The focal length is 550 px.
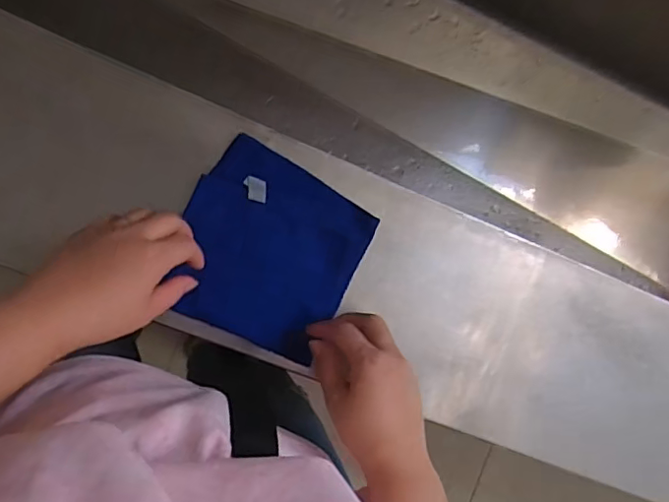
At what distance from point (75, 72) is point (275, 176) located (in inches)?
7.49

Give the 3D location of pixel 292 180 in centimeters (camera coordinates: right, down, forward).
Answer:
(-3.8, -6.3, 49.6)

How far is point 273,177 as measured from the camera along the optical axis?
49.2cm

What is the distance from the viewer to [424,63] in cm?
74.5

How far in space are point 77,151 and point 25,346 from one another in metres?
0.208

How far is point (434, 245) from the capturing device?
521 millimetres

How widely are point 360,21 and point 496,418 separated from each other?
0.510 m

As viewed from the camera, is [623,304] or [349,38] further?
[349,38]

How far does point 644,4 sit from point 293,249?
5.333 feet

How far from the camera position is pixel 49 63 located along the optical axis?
465mm

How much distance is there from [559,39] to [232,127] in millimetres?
1741

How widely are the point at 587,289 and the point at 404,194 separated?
0.214 m

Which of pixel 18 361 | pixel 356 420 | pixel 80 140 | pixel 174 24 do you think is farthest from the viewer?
pixel 174 24

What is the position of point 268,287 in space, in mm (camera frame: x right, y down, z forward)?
(-58, 32, 479)

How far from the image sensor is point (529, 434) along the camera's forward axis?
1.846 feet

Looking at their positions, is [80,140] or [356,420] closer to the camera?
[356,420]

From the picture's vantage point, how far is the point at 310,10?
0.711 m

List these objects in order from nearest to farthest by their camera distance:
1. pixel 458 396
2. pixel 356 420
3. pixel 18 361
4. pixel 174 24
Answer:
pixel 18 361 < pixel 356 420 < pixel 458 396 < pixel 174 24

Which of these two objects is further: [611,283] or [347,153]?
[347,153]

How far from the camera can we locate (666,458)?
1.959 feet

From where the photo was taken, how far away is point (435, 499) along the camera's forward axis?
395 millimetres

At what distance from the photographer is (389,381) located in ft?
1.373

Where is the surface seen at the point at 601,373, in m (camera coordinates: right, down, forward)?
(0.277, 0.127, 0.572)
